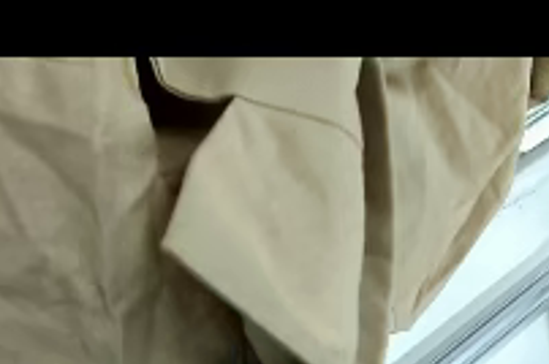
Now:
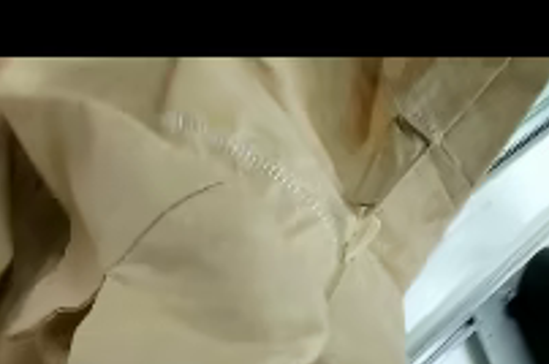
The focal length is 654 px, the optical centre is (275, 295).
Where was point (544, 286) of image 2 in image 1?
out of view
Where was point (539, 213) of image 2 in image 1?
out of view
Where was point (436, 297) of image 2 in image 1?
[535, 249]
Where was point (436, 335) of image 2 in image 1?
[527, 295]
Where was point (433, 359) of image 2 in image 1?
[520, 324]
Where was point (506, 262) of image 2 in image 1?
out of view
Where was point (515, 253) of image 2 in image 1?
out of view
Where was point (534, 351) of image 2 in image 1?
out of view
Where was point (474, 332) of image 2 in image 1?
out of view
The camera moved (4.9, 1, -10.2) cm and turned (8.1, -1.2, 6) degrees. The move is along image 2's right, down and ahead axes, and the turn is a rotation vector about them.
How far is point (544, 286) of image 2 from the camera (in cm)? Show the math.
Same point in image 1: out of view, so can't triangulate
Depth by eye ≈ 56.3 cm
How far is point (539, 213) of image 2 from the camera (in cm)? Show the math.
Same point in image 1: out of view, so can't triangulate
Depth by eye ≈ 59.3 cm
